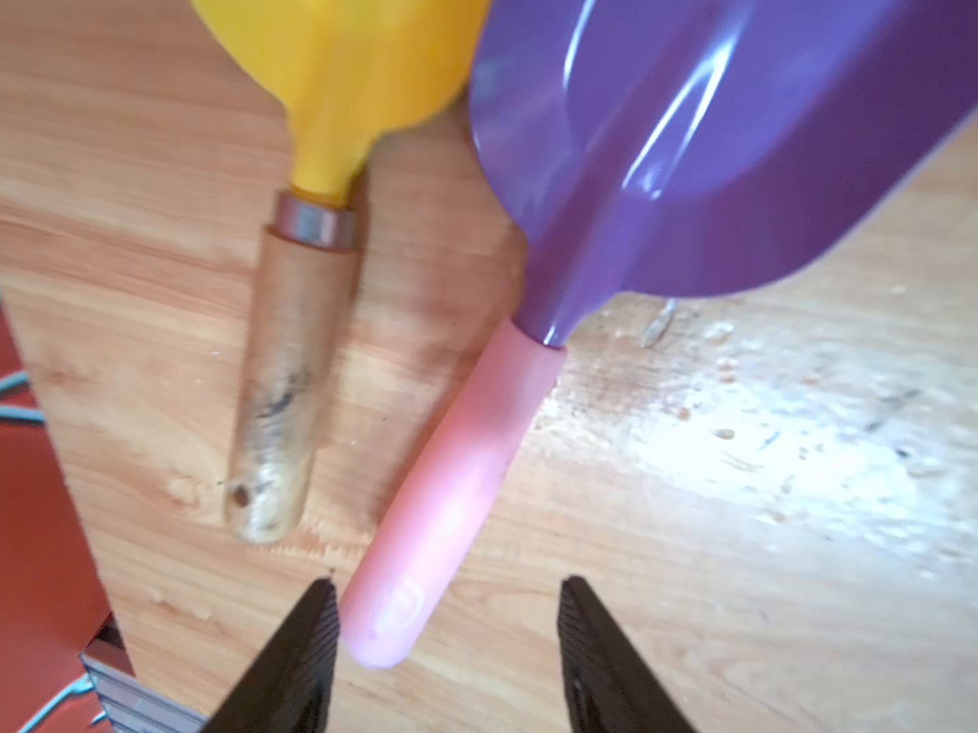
[request] Which side of the image centre is crowded by the purple shovel at <731, 132>, left or right?
[reply] right
[request] Suppose a caption reads 'the purple shovel at <731, 132> appears on the right side of the yellow shovel at <342, 41>'. Is the caption in error?
[reply] no
[request] Would lifting the yellow shovel at <342, 41> straight up in the picture leave it on the right side of the image?
[reply] no
